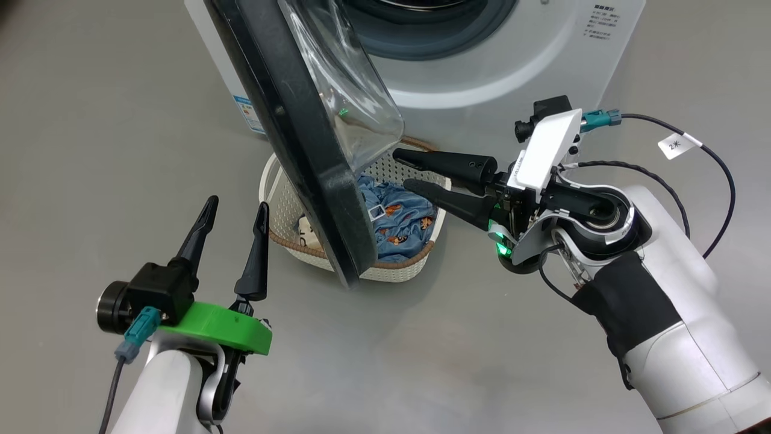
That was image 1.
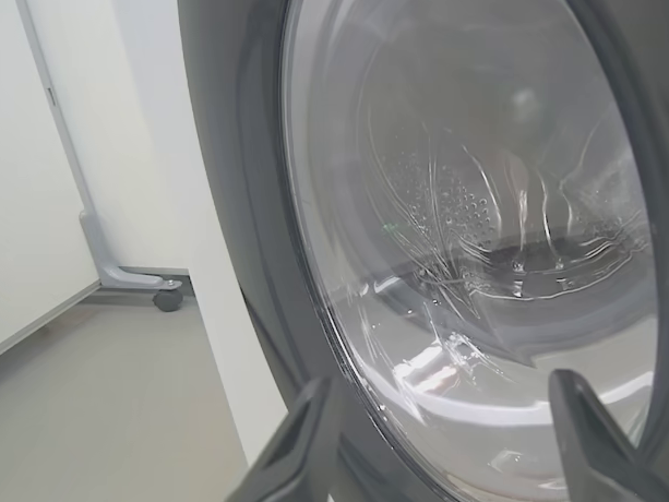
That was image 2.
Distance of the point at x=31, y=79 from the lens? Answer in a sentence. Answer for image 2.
The photo places the point at x=31, y=79 at a depth of 46.3in.
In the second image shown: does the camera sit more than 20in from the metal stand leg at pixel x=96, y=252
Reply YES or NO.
YES
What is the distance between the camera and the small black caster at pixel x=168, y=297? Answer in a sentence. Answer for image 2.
The camera is separated from the small black caster at pixel x=168, y=297 by 52.9in.
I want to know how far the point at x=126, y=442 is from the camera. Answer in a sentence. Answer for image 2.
Looking through the camera, the point at x=126, y=442 is about 36.3in away.
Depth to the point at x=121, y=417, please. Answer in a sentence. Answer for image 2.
From where the picture was taken, the point at x=121, y=417 is about 39.2in away.
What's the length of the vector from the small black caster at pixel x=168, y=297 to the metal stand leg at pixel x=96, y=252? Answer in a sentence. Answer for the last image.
In the real scene, the small black caster at pixel x=168, y=297 and the metal stand leg at pixel x=96, y=252 are separated by 7.1in, point to point.
